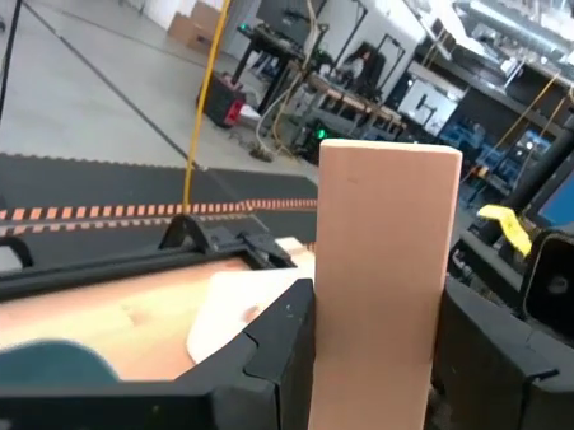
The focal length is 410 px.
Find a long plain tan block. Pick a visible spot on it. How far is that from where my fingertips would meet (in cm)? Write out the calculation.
Where the fingertips would meet: pixel (368, 302), depth ≈ 11.0 cm
Long plain tan block: pixel (387, 182), depth ≈ 8.5 cm
Forward = object depth − fingertip depth = 8.5 − 11.0 = -2.5 cm
Right of the fingertips ≈ 0.2 cm
Down from the fingertips ≈ -2.9 cm
Distance = √(forward² + right² + down²) = √((-2.5)² + 0.2² + (-2.9)²) = 3.8 cm
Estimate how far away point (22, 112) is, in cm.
219.4
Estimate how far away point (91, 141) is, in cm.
232.6
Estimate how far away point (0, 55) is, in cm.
253.3
